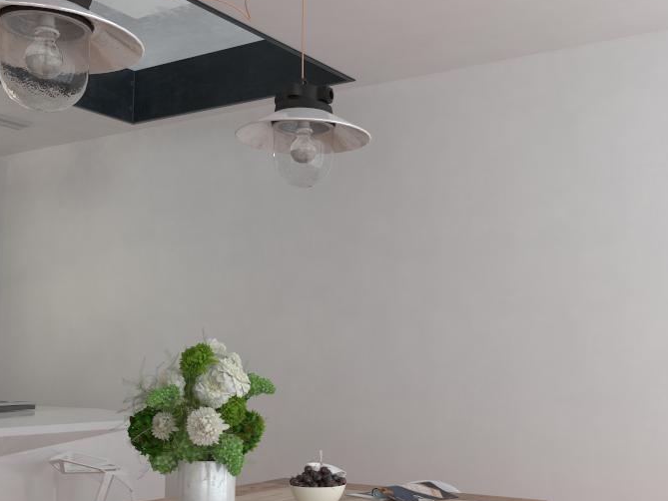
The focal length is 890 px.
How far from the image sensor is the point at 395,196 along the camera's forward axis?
4255 millimetres

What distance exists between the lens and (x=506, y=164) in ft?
12.9

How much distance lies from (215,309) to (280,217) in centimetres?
64

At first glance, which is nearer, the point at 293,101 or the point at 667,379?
the point at 293,101

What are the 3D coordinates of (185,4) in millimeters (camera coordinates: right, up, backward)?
(-692, 1150, -4258)

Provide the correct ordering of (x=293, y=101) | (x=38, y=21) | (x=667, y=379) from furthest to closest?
(x=667, y=379), (x=293, y=101), (x=38, y=21)

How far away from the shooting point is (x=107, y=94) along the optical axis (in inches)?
198

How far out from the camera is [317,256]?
4.48 meters

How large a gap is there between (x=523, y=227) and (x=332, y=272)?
1037mm

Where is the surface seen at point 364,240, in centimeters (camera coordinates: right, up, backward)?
(15, 5, -433)

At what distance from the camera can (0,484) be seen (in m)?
3.60

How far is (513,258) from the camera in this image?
3.86 meters

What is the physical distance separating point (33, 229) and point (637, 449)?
158 inches

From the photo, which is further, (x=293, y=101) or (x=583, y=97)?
(x=583, y=97)

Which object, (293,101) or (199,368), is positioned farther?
(293,101)

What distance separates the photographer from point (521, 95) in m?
3.93

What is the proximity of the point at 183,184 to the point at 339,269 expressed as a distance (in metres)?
1.21

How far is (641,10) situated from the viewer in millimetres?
3419

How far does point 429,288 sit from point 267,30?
1350 mm

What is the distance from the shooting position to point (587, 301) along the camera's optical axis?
12.0ft

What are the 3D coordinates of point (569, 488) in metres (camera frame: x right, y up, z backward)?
(0.98, -0.99, -3.59)

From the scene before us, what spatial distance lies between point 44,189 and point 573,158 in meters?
3.50

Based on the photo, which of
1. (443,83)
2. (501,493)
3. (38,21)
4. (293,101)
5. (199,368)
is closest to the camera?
(38,21)
